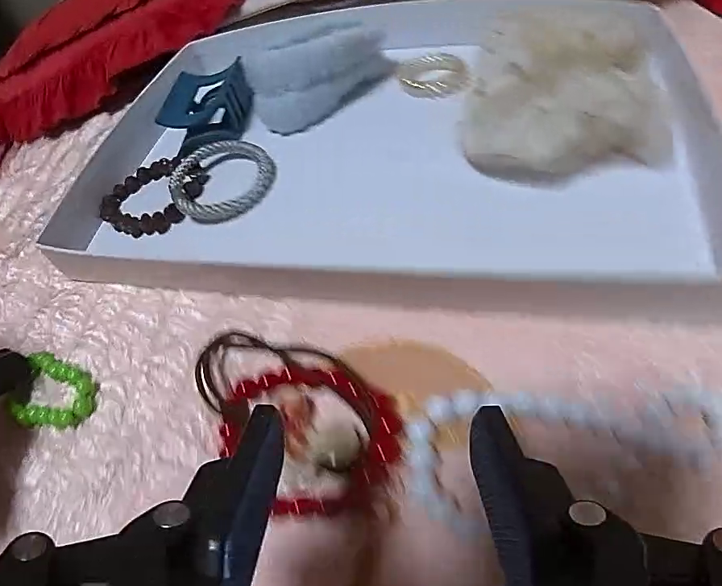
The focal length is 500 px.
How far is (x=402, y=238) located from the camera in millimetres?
208

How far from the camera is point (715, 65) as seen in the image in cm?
21.9

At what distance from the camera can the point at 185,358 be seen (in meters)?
0.20

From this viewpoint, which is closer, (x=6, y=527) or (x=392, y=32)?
(x=6, y=527)

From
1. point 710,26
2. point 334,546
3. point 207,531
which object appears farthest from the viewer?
point 710,26

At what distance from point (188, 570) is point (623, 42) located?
26.8 centimetres

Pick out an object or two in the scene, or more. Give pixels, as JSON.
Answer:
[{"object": "pale blue bead bracelet", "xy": [566, 414]}, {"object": "red bead bracelet", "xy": [316, 447]}]

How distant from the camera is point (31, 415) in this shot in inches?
7.79

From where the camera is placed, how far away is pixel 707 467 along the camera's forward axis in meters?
0.12

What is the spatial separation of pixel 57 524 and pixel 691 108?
1.142 ft

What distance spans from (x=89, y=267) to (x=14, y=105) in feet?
1.08

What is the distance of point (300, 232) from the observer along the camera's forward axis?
226mm

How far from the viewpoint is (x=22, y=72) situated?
1.226ft

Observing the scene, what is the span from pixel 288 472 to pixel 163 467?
5.4cm

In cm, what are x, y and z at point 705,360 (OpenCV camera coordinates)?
(12.1, 2.4, 14.3)

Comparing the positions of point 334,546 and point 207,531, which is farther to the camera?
point 334,546

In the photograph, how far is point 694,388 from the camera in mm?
140

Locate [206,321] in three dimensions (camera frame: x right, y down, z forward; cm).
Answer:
(-6.8, 1.3, 21.2)
